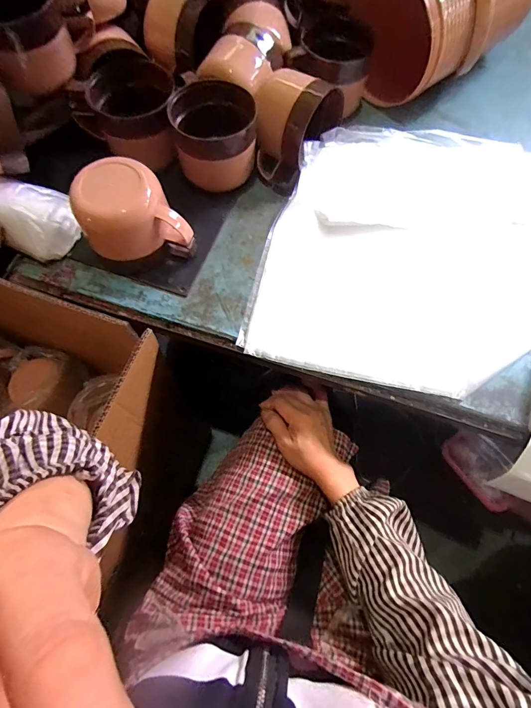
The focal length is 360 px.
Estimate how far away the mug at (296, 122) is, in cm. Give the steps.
Endpoints: (286, 67), (286, 194)
Physical span ≈ 17.4 cm
Span in pixels = 194 − 67 = 127 px
Depth = focal length × physical span / span in pixels = 360 × 17.4 / 127 = 49.3 cm
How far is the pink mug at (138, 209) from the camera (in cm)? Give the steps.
Endpoints: (75, 219), (185, 219)
Physical span ≈ 13.4 cm
Span in pixels = 185 − 75 = 110 px
Depth = focal length × physical span / span in pixels = 360 × 13.4 / 110 = 43.9 cm
